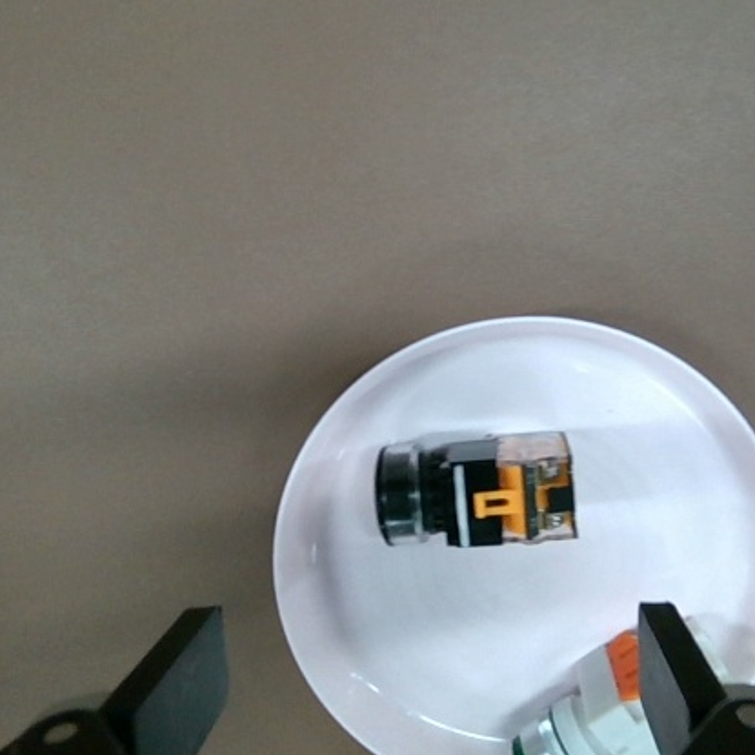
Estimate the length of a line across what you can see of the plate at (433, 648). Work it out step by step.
Physical span ~ 18.3 cm
Edges: (293, 654), (751, 432)
Apparent span = sqrt((751 - 293)**2 + (654 - 432)**2) = 509 px
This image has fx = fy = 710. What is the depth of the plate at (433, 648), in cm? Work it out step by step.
Distance from the camera = focal length * physical span / apparent span = 710 * 18.3 / 509 = 25.5 cm
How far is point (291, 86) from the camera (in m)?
0.245
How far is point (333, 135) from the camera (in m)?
0.247
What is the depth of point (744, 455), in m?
0.247
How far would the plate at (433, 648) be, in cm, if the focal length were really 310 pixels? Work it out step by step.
Distance from the camera = focal length * physical span / apparent span = 310 * 18.3 / 509 = 11.1 cm
